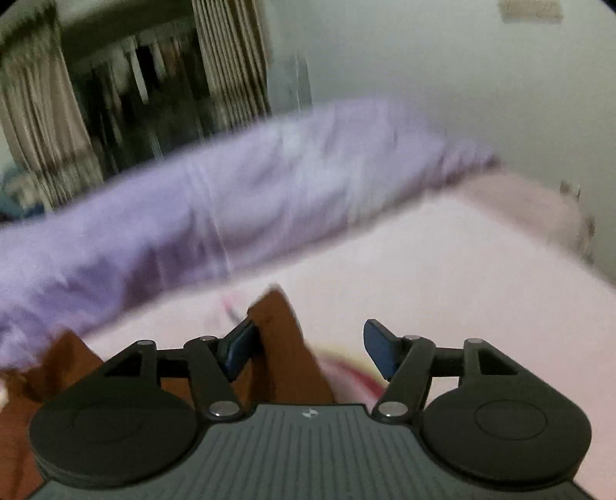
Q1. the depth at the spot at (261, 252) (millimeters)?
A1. It's roughly 361 mm from the lens.

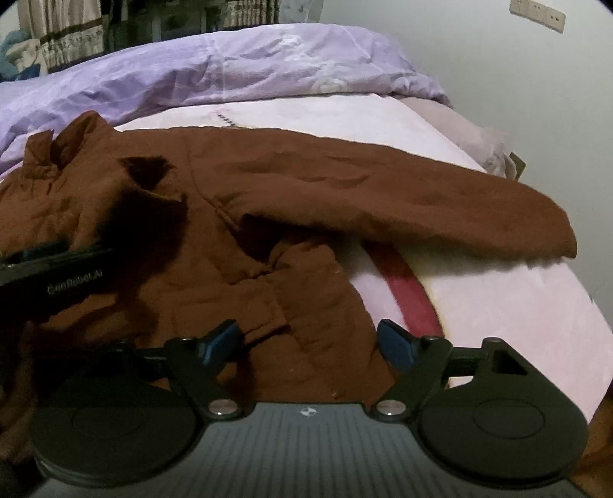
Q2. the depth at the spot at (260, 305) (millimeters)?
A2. It's roughly 162 mm from the lens.

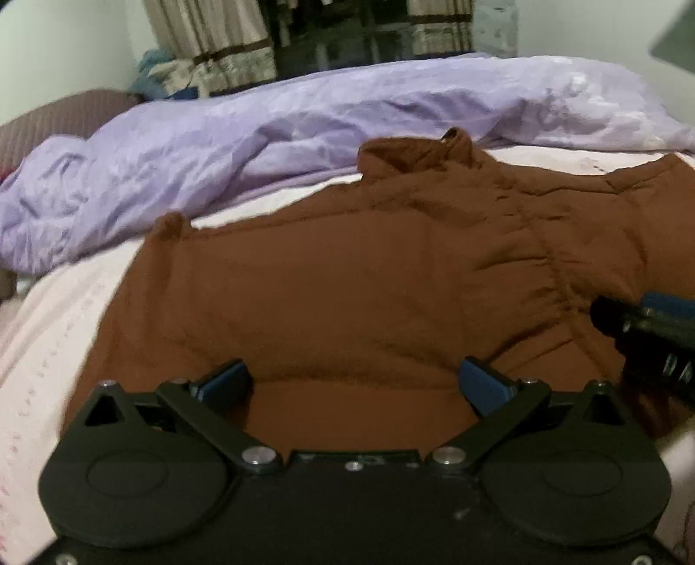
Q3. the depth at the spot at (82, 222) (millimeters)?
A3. It's roughly 387 mm from the lens.

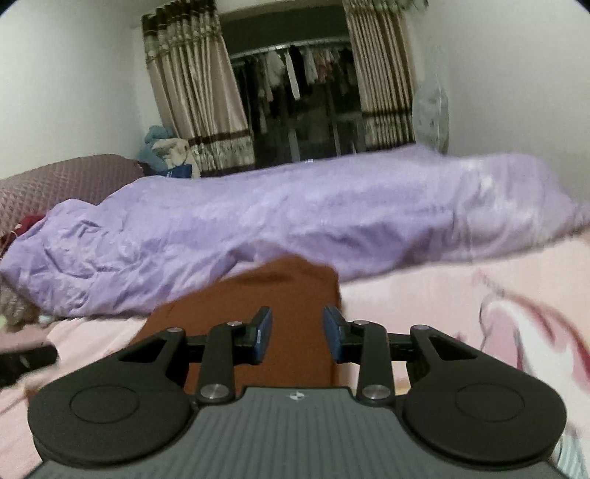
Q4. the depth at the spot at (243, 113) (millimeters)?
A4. It's roughly 2171 mm from the lens.

